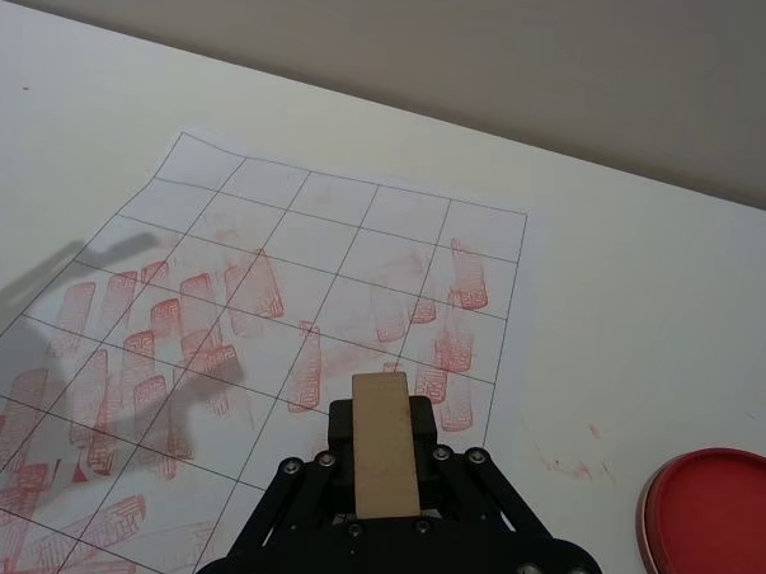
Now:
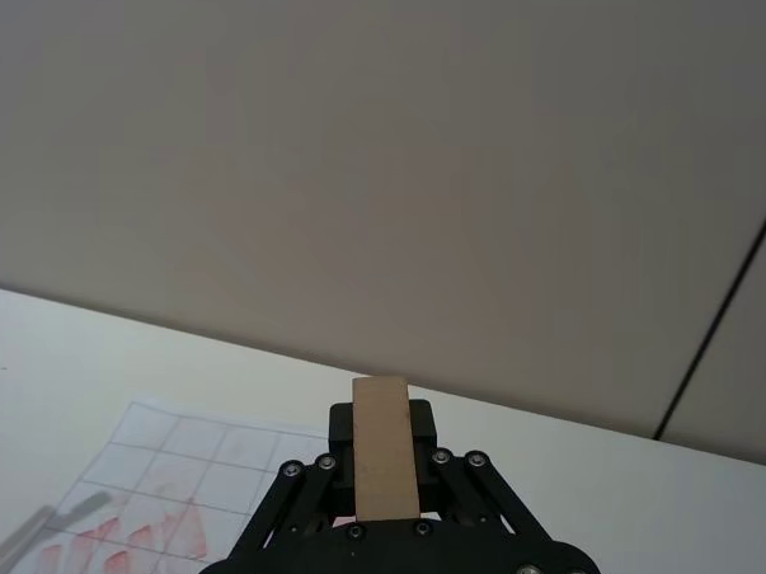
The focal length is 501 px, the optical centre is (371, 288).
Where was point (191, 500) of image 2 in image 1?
[261, 251]
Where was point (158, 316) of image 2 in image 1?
[214, 48]
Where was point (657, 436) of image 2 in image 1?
out of view
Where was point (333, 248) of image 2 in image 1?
out of view
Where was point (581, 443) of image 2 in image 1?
out of view
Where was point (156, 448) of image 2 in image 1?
[215, 189]
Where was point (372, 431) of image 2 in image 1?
moved
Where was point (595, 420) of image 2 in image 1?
out of view
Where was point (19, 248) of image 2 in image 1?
out of view
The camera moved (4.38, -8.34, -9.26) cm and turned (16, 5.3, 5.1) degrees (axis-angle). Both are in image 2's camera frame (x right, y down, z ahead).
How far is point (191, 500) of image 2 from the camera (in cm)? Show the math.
Match in image 1: (261, 251)
Lens distortion: small
Corrected for the turn = (261, 251) rotated by (-16, -5.3, -5.1) degrees = (211, 406)
Disparity in y = 406 - 500 = -94 px
Pixels from centre = 406 - 288 = 118 px
Depth = (focal length × move down - pixels from centre × move ahead) / disparity = (501 × (-8.34) - 118 × (-9.26)) / (-94) = (-4178.34 - (-1092.68)) / (-94) = -3085.66 / (-94) = 32.8 cm
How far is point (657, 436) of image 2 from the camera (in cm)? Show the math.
Match in image 1: out of view, so can't triangulate
Estimated depth ≈ 38.8 cm
